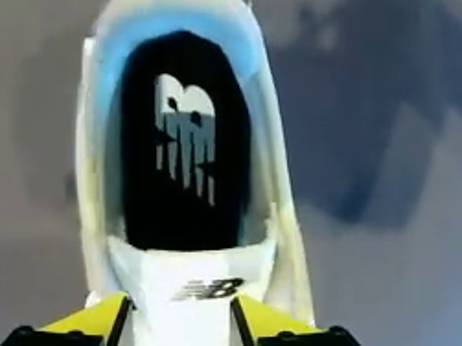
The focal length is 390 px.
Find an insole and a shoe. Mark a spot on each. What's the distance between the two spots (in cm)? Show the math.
Insole: pixel (184, 115), depth ≈ 17.3 cm
Shoe: pixel (188, 218), depth ≈ 18.2 cm
Gap in the image plane ≈ 4.8 cm
Depth gap = 18.2 - 17.3 = 0.9 cm
Distance = √(gap in the image plane² + depth gap²) = √(4.8² + 0.9²) = 4.9 cm
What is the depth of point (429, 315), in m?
0.256
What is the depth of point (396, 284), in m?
0.246
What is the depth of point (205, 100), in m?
0.169
